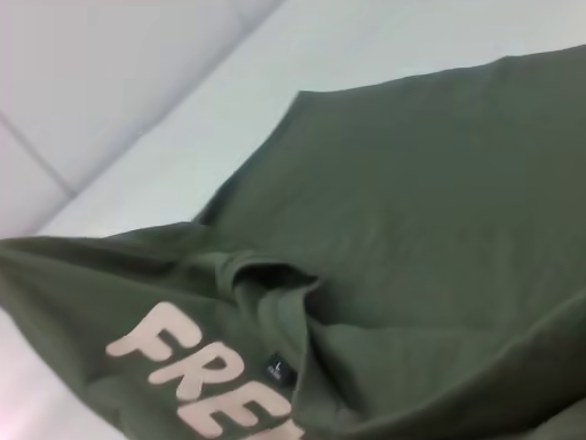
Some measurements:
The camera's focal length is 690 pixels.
Give the depth of the spot at pixel 364,92 relative to the camera. Use m. No need to be exact. Tell me briefly.

Depth: 0.64 m.

If you stretched a string from the spot at pixel 5,30 straight to the spot at pixel 408,124, how long would it be, in m? No need to be exact. Tell me briefly.

Just about 0.56 m.

Need depth of the spot at pixel 5,30 from the camera. Use m. No need to be exact. Tell me briefly.

Estimated at 0.87 m.

Quick one: depth of the spot at pixel 408,124, in m? No need to be exact. Tell me briefly.

0.56 m, roughly.

